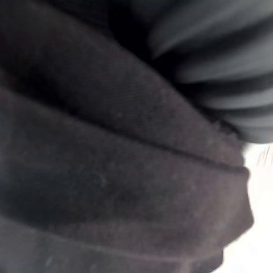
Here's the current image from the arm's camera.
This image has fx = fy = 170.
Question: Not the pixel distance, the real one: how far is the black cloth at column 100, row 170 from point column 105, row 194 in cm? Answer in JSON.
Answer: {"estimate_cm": 0.9}

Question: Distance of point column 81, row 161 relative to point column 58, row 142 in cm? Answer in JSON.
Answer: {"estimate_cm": 0.9}

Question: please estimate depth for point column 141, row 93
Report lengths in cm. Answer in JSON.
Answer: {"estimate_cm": 5.6}

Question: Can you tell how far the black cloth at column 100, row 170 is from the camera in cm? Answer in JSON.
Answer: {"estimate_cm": 5.8}

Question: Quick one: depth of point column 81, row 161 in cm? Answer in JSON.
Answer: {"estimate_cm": 5.7}

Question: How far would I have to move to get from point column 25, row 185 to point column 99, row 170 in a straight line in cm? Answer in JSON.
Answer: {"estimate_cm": 2.3}

